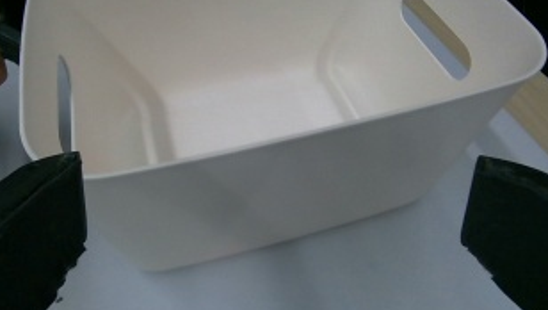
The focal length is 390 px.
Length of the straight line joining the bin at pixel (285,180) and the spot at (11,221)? About 14.7 cm.
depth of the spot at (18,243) About 6.0 cm.
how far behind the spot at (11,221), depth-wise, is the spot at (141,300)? About 20.4 cm.
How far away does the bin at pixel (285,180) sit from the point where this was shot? About 19.7 cm.
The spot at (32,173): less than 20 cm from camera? Yes.
